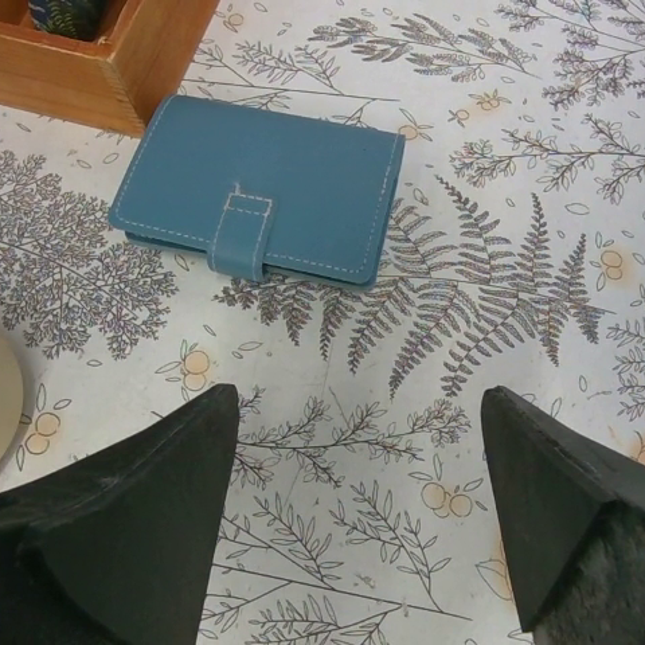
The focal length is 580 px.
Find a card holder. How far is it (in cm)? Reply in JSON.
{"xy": [258, 188], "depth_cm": 22.8}
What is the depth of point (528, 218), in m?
0.252
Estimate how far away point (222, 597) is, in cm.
20.3
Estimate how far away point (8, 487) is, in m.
0.214
